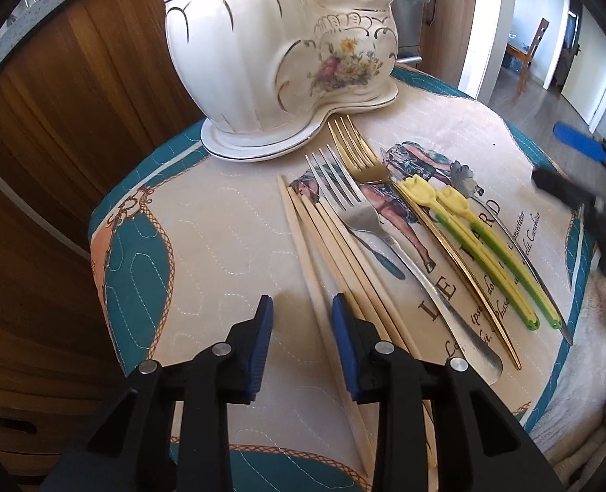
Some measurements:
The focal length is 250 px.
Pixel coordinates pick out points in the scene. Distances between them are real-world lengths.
How far does the spot at pixel (377, 192) sit from the spot at pixel (302, 52)?
Answer: Roughly 0.102 metres.
Could you estimate how far the spot at pixel (289, 428) is from the camera?
Answer: Roughly 0.100 metres.
For this image, determine the depth of the spot at pixel (157, 404).
Answer: Roughly 0.053 metres.
